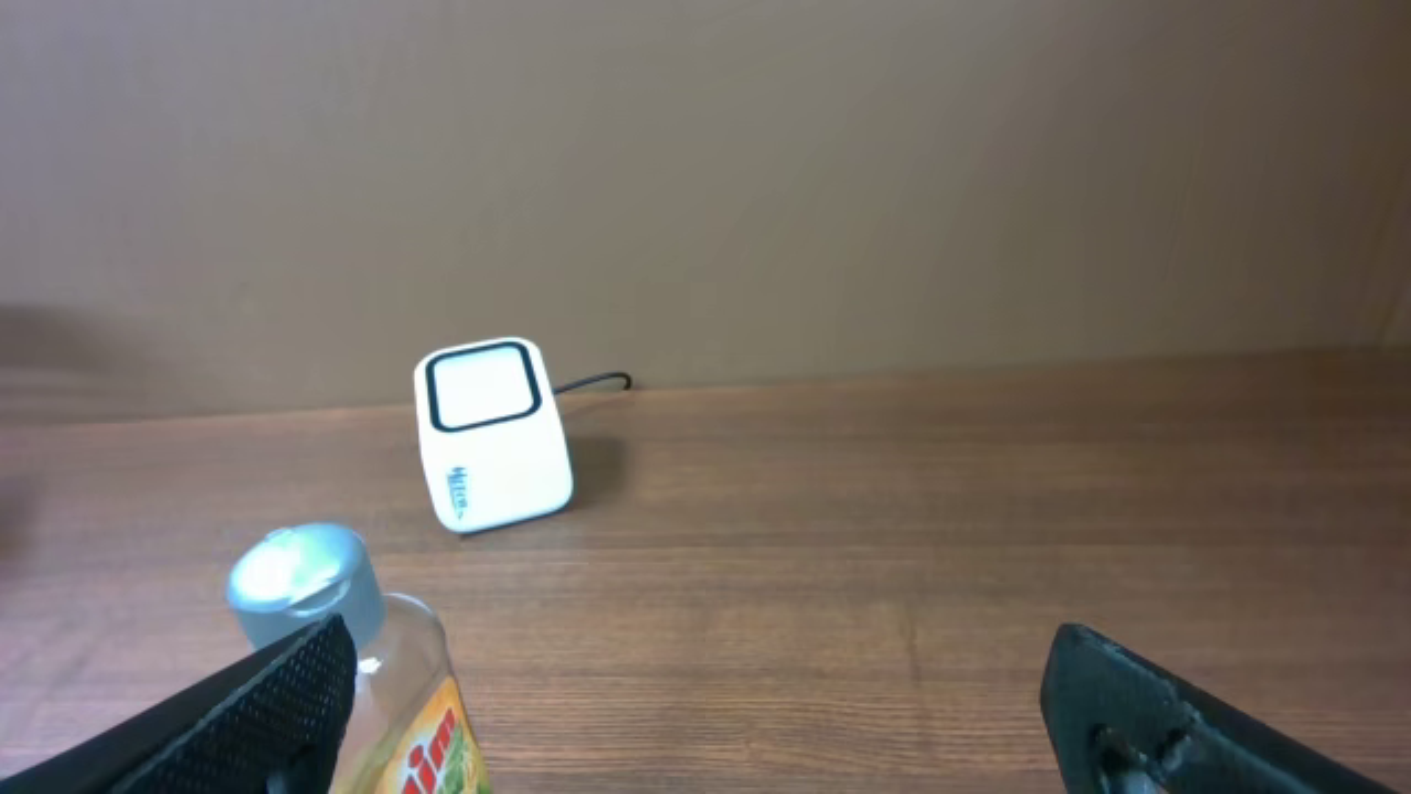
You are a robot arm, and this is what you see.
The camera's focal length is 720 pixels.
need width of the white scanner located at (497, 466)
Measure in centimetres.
8.7 cm
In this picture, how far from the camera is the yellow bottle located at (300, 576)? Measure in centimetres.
16.8 cm
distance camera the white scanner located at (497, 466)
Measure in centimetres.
45.0 cm
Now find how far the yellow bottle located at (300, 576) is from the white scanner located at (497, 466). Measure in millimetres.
284 mm
